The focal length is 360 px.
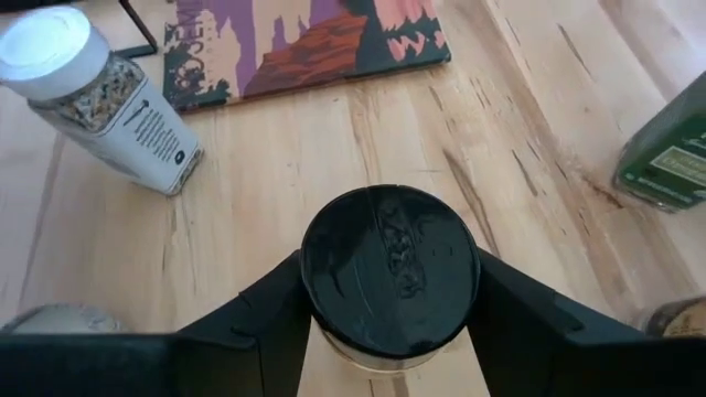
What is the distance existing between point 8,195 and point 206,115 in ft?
0.47

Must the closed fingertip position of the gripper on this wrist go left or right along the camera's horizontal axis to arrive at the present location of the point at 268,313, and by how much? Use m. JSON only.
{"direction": "left", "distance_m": 0.026}

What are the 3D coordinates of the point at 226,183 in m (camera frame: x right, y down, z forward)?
(-0.087, -0.012, 0.240)

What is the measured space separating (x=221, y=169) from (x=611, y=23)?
323 millimetres

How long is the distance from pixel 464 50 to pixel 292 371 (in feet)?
0.90

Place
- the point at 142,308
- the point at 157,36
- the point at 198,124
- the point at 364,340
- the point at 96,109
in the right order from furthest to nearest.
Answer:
the point at 157,36 → the point at 198,124 → the point at 142,308 → the point at 96,109 → the point at 364,340

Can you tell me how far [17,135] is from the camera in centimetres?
26.7

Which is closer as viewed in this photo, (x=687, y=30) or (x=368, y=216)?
(x=368, y=216)

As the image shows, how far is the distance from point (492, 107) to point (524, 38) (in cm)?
7.7

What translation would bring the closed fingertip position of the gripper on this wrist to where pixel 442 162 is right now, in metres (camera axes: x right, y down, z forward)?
(0.048, -0.045, 0.129)

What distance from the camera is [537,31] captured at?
0.28 metres

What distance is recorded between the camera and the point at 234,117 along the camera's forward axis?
0.26m

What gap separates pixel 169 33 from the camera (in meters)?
0.29

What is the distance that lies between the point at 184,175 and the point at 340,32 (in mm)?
160

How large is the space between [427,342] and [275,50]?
0.26 m

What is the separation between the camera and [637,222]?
0.21 meters

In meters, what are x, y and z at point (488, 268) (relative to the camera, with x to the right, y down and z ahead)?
(0.033, 0.016, 0.088)

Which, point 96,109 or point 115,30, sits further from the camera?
point 115,30

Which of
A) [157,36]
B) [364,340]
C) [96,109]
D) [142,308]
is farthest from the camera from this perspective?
[157,36]

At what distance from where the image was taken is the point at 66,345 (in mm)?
35

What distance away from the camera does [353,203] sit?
97 millimetres

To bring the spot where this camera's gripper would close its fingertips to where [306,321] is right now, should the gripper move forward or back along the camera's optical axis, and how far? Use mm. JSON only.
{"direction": "back", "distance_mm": 20}

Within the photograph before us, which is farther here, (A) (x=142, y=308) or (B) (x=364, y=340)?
(A) (x=142, y=308)

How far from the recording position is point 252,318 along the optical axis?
0.06m

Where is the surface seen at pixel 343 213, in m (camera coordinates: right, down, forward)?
(-0.003, 0.003, 0.096)

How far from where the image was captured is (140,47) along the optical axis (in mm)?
296

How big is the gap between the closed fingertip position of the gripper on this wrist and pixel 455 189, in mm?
135
